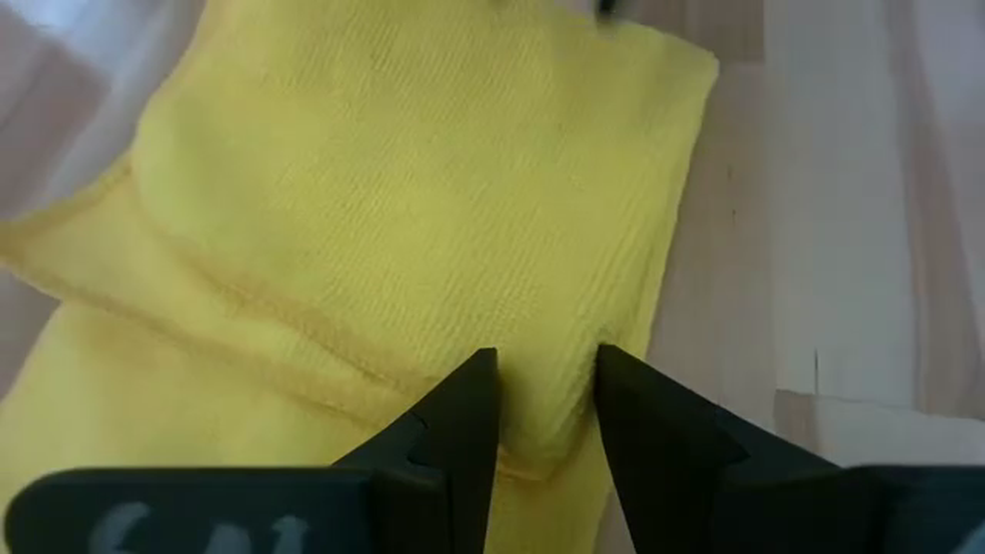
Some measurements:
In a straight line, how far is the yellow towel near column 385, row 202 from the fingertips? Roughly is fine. 6 cm
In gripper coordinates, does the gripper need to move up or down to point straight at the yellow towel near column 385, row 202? up
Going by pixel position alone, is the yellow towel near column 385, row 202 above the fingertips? yes
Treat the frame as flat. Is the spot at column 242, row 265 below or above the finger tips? above
